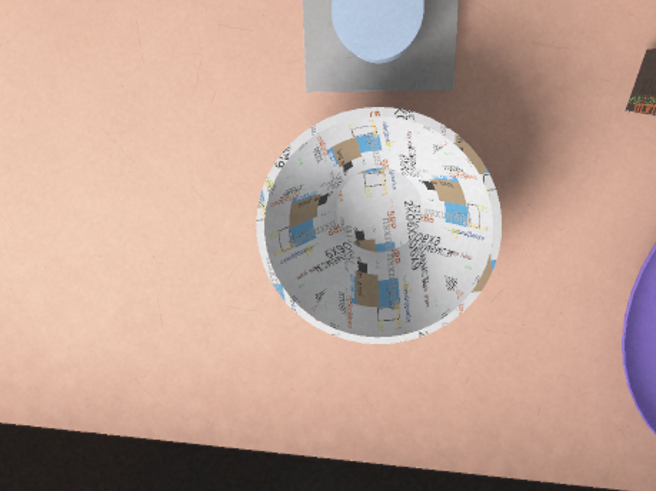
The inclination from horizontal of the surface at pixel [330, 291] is 59°.
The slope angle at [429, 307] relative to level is 62°.
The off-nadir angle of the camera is 18°.
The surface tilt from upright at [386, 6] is 90°.
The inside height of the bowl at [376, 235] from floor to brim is 2.3 inches.
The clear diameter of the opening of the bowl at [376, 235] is 5.0 inches.
